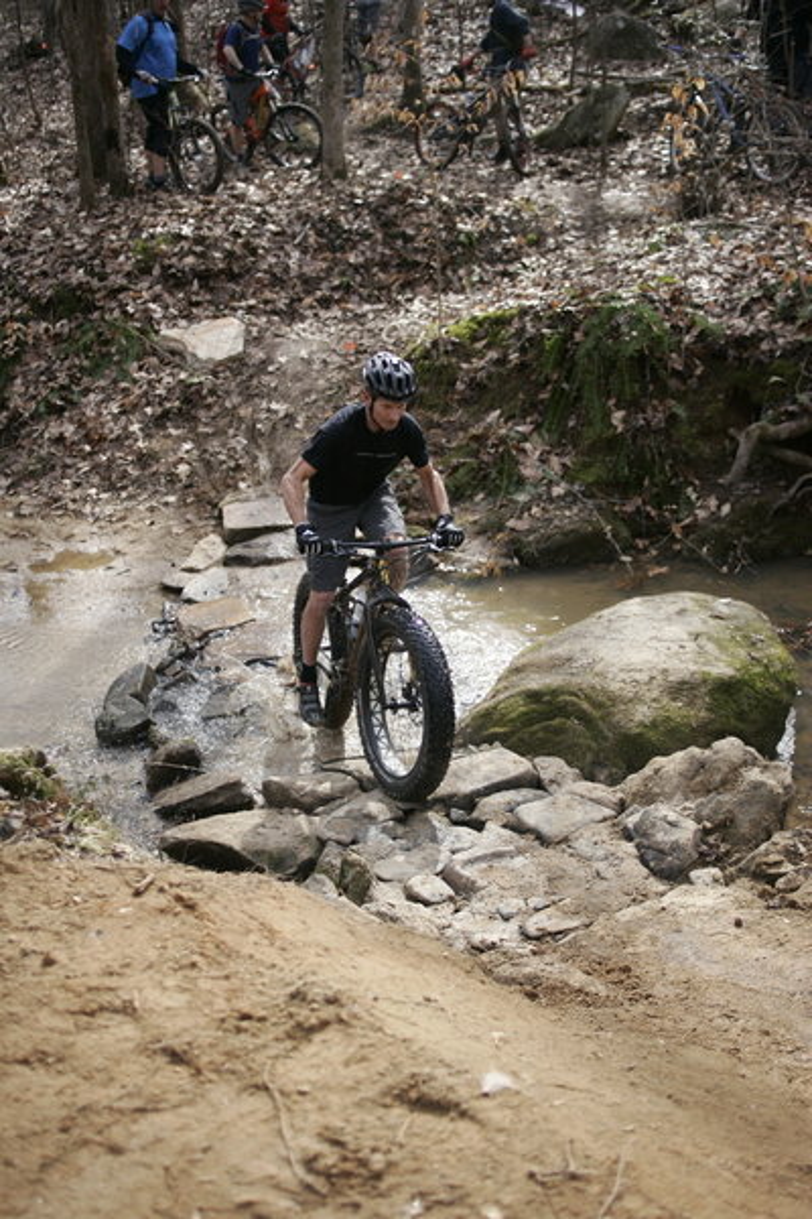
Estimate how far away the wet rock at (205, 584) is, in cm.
922.7
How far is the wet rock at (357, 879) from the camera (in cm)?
503.9
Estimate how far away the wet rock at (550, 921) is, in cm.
475.4
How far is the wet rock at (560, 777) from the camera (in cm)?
620.3
